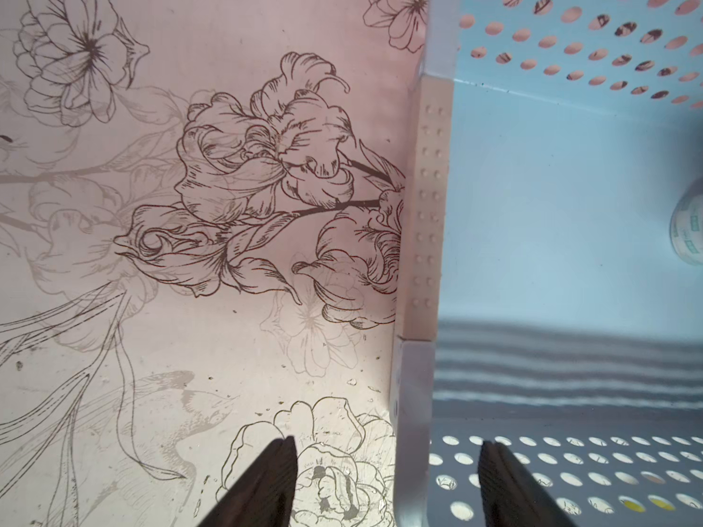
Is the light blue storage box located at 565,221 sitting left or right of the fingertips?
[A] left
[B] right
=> B
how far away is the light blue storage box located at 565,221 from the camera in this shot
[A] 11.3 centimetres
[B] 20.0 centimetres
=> B
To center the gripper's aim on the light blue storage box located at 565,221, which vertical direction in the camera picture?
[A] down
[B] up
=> B
